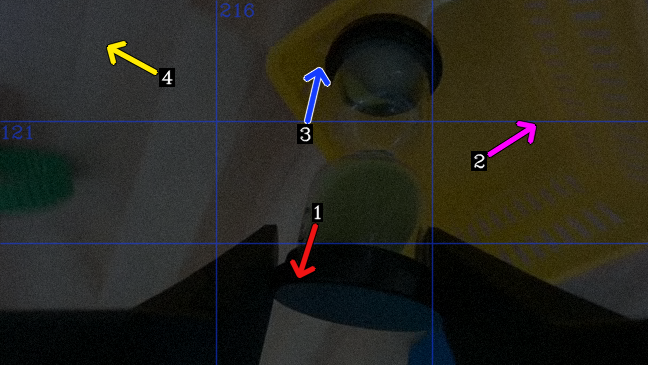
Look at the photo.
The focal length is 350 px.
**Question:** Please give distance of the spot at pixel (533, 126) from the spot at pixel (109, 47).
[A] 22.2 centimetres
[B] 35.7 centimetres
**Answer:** A

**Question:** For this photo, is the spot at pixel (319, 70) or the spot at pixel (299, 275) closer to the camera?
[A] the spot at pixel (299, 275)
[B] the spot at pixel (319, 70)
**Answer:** A

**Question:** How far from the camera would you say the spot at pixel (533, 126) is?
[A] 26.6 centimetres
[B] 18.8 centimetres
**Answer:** B

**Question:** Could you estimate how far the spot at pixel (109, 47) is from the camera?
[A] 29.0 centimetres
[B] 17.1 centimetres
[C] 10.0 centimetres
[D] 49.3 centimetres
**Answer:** B

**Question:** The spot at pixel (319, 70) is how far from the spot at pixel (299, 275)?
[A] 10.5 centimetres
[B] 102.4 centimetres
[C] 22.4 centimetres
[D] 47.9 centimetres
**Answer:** A

